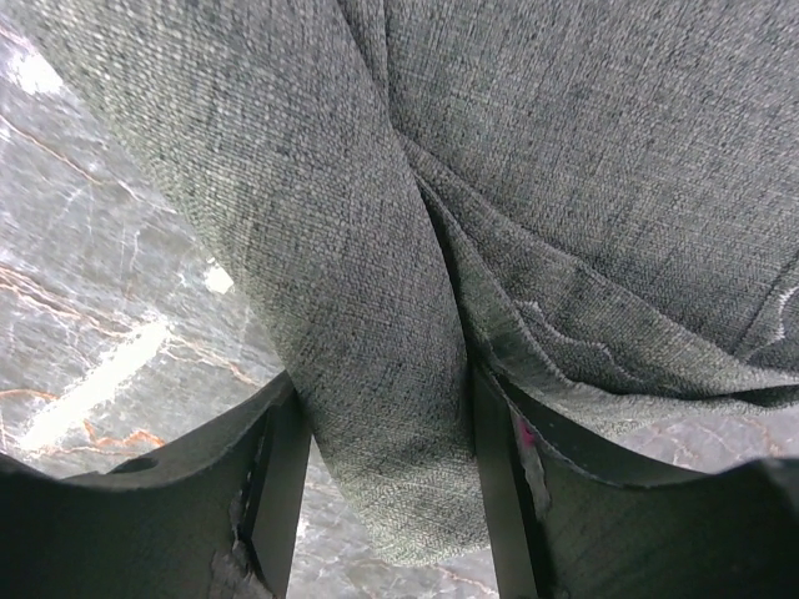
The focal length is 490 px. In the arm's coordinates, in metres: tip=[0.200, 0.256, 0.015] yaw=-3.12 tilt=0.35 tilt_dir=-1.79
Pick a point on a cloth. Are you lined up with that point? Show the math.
Cloth: pixel (553, 184)
Going straight down, the gripper lands at: (390, 368)
Offset right in the picture ≈ 0.042 m
Offset up in the picture ≈ 0.056 m
Picture right, in the arm's axes = (cos(yaw), sin(yaw)) = (cos(-3.12), sin(-3.12)) = (-1.000, -0.022)
Picture up, in the arm's axes = (-sin(yaw), cos(yaw)) = (0.022, -1.000)
Move = offset right · picture right + offset up · picture up = 0.042 · (-1.000, -0.022) + 0.056 · (0.022, -1.000) = (-0.041, -0.057) m
Target = tip + move = (0.200, 0.256) + (-0.041, -0.057) = (0.159, 0.199) m
Distance to move = √((-0.041)² + (-0.057)²) = 0.070 m
Lined up (within 0.02 m)? 0.070 ≥ 0.02, so no
